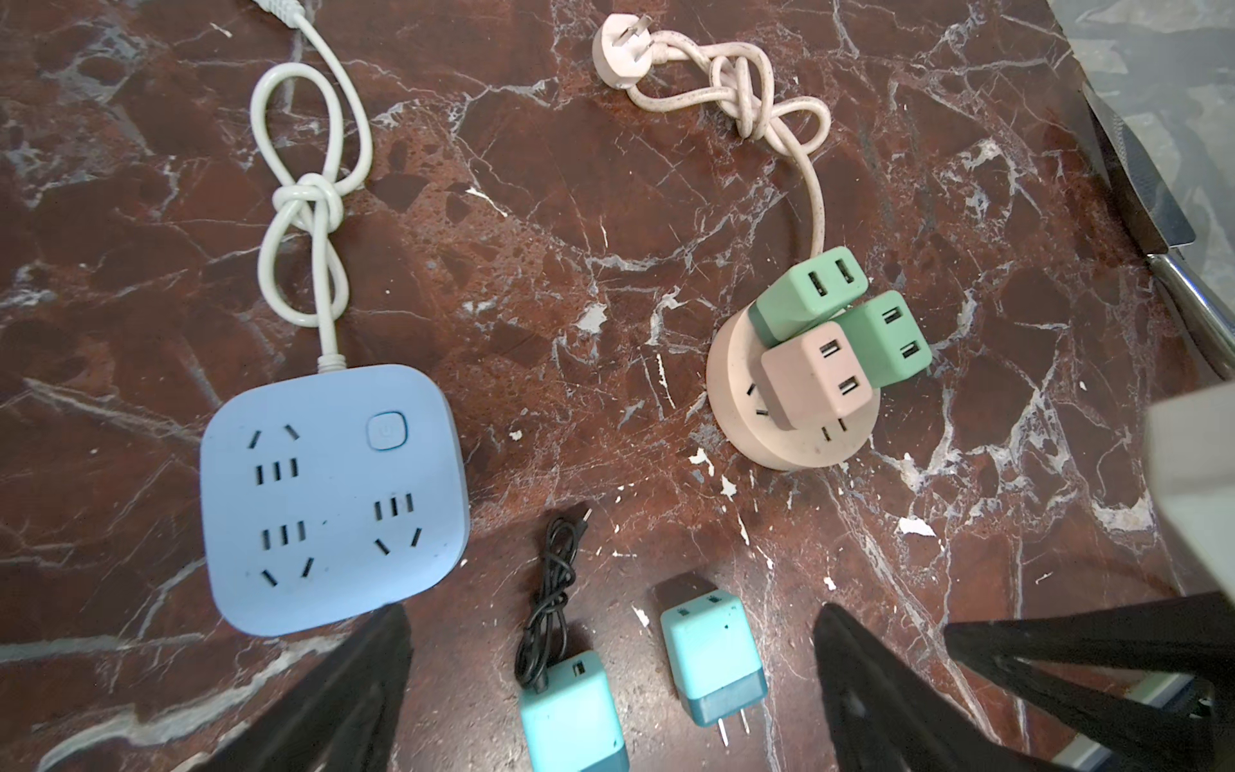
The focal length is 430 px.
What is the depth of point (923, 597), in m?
0.272
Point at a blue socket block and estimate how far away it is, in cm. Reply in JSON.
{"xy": [714, 655], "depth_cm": 21.0}
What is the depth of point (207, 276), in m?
0.218
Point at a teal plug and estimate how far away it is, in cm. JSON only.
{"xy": [825, 282], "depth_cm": 21.2}
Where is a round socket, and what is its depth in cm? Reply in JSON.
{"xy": [778, 448], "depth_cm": 23.8}
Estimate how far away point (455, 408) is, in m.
0.232
